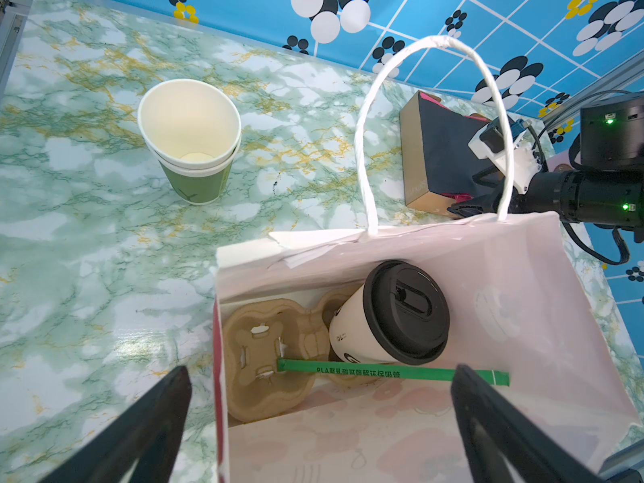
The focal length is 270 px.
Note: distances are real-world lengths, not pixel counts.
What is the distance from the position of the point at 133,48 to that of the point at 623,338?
1.088 m

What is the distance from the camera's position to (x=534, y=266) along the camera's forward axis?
19.3cm

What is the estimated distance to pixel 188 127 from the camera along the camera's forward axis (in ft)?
0.939

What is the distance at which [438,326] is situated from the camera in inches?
9.64

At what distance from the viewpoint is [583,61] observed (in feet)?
2.059

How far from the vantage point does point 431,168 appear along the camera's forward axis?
1.533 ft

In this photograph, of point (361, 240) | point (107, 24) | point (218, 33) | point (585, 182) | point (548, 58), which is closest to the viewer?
point (361, 240)

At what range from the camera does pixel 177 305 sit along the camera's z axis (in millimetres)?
316

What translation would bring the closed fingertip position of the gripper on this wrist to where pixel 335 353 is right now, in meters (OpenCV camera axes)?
(0.018, 0.076, 0.226)

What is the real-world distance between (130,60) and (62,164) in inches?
6.94

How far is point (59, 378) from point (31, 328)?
54mm

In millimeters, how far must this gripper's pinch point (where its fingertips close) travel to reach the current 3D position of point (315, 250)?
47

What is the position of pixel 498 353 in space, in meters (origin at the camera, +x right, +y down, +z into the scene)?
(0.141, 0.083, 0.224)

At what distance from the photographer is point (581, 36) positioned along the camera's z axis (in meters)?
0.564

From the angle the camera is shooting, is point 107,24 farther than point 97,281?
Yes

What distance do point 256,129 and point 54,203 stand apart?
26.7cm

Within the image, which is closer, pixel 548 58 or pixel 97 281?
pixel 97 281

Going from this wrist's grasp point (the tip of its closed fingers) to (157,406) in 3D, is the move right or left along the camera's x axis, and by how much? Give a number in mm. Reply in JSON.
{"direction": "left", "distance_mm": 45}

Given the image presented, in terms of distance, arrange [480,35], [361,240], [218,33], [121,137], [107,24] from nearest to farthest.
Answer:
[361,240] < [121,137] < [107,24] < [218,33] < [480,35]

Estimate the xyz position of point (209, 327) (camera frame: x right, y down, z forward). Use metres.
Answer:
(-0.133, 0.094, 0.323)

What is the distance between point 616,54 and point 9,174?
1134mm

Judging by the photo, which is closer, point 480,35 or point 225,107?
point 225,107

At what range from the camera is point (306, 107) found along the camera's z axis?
18.59 inches

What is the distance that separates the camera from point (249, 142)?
0.410m

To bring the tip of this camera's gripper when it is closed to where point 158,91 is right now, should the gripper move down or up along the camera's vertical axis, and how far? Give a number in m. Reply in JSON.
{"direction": "up", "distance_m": 0.178}

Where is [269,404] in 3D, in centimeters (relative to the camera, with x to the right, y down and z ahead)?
(-5.5, 16.2, 29.5)

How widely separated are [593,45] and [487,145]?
551mm
